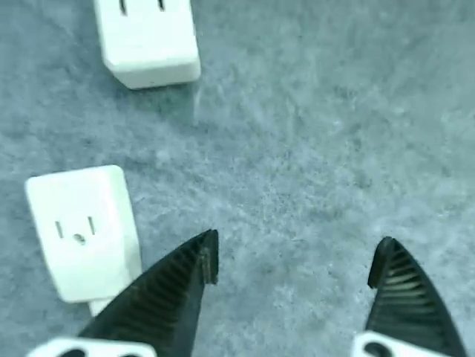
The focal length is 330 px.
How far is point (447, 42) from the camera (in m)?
0.126
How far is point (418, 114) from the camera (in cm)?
13.1
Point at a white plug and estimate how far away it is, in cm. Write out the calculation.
Location: (147, 37)
Edges: (101, 47), (194, 33)
Size in pixels = sqrt((194 - 101)^2 + (47 - 33)^2) = 94 px
Real size: about 2.9 cm
Distance from the camera = focal length * real size / size in pixels = 330 * 2.9 / 94 = 10.2 cm
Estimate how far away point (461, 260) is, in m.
0.142
